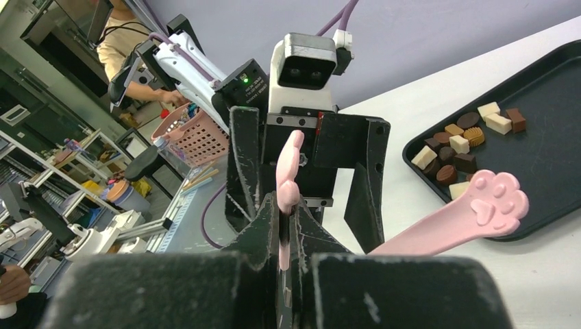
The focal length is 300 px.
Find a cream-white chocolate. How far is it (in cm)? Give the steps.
Pixel: (426, 155)
Edges: (416, 166), (431, 150)
Size in pixels = sqrt((431 - 416)**2 + (166 - 150)**2) = 22 px
Actual size ~ 3.4 cm
Distance = focal length * actual size / size in pixels = 300 * 3.4 / 22 = 46.4 cm
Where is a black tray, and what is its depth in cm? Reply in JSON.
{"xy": [537, 154], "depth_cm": 40.4}
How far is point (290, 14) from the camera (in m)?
0.668
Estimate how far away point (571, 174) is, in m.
0.364
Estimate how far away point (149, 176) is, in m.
2.100
